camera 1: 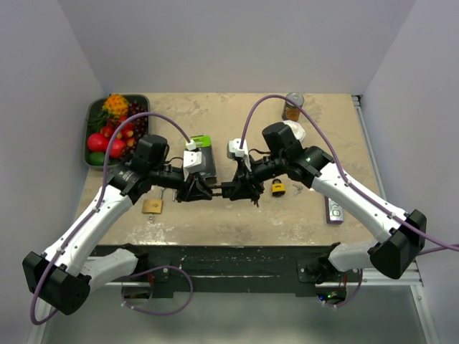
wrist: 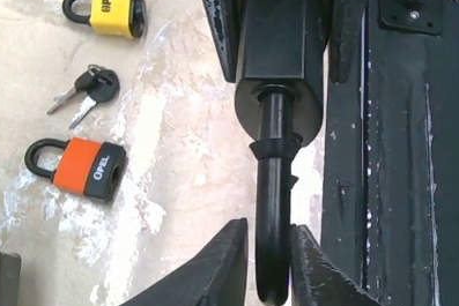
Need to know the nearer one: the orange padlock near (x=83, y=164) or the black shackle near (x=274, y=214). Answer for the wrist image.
the black shackle

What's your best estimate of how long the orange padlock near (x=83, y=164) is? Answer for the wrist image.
about 3 inches

